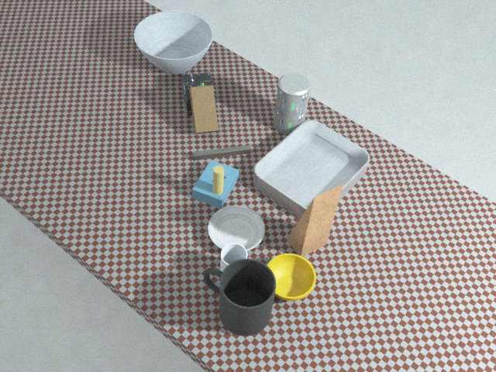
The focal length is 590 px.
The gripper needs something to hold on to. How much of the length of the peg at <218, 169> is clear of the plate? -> about 63 millimetres
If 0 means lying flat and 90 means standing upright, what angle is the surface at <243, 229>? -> about 0°
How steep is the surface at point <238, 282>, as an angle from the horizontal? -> about 90°
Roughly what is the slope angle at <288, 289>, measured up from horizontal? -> about 1°
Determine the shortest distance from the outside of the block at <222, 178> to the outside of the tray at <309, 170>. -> about 30 millimetres
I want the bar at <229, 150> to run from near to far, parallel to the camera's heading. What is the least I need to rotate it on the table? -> about 74°
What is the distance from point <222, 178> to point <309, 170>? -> about 206 millimetres
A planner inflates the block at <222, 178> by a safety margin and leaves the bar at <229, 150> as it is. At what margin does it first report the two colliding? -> about 26 millimetres
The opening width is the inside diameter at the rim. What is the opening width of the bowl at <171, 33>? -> about 172 millimetres
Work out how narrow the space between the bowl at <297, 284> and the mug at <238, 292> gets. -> about 4 millimetres
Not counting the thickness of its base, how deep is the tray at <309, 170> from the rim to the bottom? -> about 34 millimetres
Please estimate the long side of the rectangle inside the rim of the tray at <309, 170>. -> about 196 millimetres
